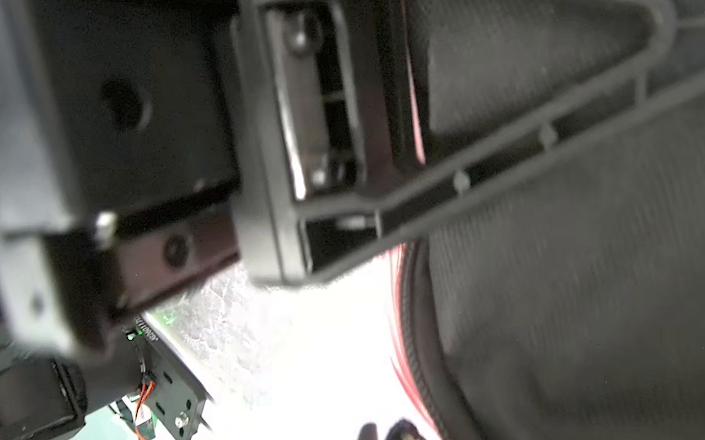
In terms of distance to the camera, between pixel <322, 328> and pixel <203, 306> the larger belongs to pixel <203, 306>.
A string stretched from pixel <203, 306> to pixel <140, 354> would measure 3.7 inches.
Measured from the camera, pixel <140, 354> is 17.2 inches away.
